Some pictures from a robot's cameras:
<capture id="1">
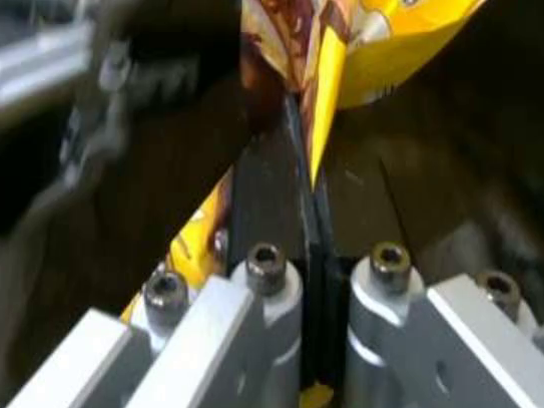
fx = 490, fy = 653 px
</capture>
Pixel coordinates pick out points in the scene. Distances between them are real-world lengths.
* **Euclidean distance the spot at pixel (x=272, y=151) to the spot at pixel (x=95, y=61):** 8.9cm.
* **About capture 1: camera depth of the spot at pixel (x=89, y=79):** 17.8cm.
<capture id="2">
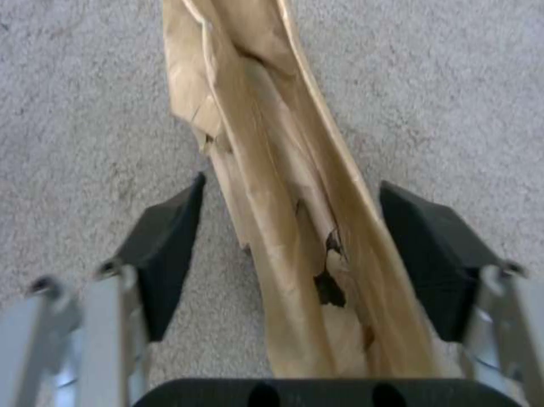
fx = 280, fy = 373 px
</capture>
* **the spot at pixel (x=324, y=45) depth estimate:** 17.4cm.
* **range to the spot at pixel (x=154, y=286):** 8.8cm.
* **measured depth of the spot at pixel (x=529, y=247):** 15.3cm.
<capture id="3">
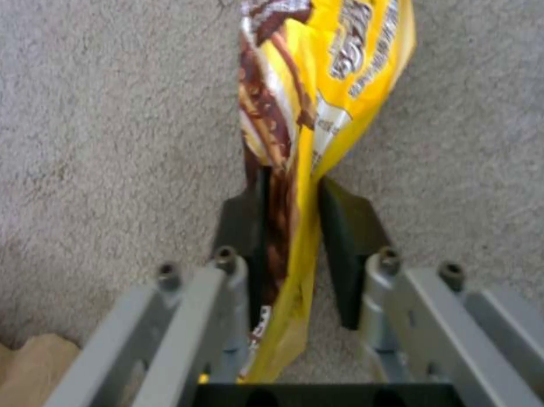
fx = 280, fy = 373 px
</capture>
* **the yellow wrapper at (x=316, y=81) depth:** 10.8cm.
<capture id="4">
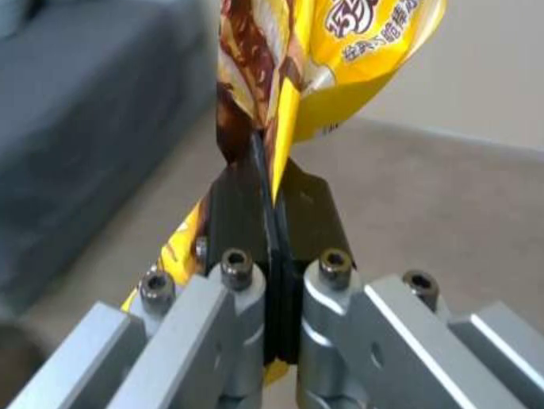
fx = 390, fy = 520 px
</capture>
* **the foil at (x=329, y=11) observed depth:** 12.8cm.
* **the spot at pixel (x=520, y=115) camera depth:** 83.5cm.
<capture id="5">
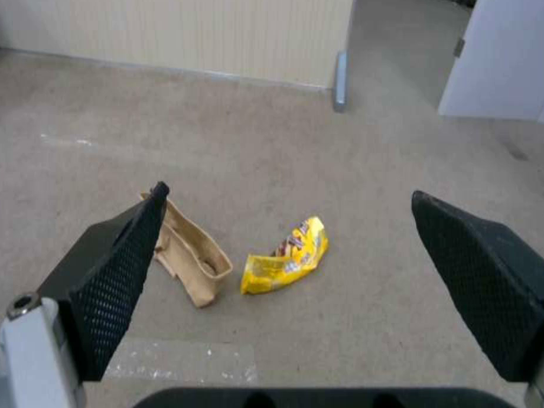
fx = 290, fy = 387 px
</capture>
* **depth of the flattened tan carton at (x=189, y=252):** 48.1cm.
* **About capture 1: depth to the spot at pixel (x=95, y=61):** 17.9cm.
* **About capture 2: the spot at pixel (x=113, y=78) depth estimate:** 16.6cm.
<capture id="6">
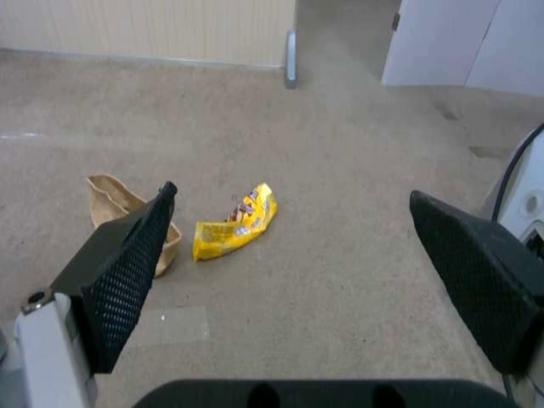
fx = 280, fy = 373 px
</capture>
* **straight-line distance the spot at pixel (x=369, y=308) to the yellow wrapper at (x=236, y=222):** 26.8cm.
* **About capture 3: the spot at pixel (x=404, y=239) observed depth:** 11.6cm.
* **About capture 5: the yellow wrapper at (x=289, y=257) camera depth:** 53.0cm.
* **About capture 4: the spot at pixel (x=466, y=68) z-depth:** 84.5cm.
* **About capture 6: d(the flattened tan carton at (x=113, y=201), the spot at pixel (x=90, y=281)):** 49.3cm.
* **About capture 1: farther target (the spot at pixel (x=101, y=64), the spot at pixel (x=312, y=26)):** The spot at pixel (x=101, y=64).
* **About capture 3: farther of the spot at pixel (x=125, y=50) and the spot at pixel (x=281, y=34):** The spot at pixel (x=125, y=50).
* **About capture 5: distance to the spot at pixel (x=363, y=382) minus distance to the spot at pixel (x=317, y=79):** -64.3cm.
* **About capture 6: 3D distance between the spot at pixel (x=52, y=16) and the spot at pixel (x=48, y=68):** 13.6cm.
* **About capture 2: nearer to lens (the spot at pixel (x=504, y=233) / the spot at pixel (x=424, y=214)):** The spot at pixel (x=424, y=214).
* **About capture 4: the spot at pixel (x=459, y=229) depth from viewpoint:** 76.7cm.
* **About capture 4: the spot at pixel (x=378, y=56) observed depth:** 12.7cm.
